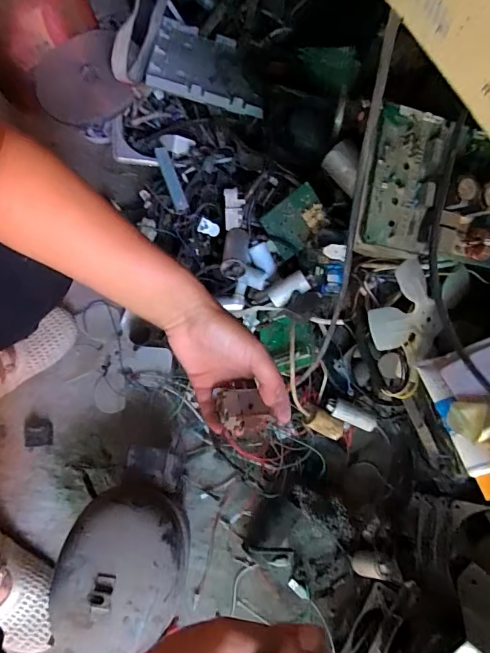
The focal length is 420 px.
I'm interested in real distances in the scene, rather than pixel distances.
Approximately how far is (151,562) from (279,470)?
22.9cm

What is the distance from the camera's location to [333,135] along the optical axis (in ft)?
1.985

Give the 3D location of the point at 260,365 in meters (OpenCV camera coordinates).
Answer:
(0.014, 0.034, 0.368)

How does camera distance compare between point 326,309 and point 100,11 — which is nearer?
point 326,309

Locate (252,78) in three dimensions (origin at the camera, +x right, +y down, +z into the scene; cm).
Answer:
(1.2, -38.6, 65.2)

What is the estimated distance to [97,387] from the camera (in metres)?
0.675

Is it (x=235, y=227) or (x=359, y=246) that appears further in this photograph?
(x=235, y=227)

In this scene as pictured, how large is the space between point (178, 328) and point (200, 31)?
0.576 meters

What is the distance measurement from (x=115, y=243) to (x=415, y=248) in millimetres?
348

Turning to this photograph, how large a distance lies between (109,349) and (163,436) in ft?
0.550

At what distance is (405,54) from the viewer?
0.654 m

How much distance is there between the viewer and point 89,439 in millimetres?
674

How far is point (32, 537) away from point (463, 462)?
614 millimetres

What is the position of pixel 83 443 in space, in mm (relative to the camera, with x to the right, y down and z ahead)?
(-259, 188, 674)

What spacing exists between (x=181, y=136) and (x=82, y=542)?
23.35 inches

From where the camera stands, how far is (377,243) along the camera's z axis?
49.1cm

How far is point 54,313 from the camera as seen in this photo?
0.681 m

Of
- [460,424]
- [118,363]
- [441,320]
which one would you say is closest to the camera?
[460,424]

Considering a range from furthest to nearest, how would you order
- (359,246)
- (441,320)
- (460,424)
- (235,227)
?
(235,227), (441,320), (359,246), (460,424)

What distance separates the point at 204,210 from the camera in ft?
2.142

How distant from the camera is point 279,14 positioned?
2.421ft

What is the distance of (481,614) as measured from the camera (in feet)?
1.403

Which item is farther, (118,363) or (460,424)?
(118,363)
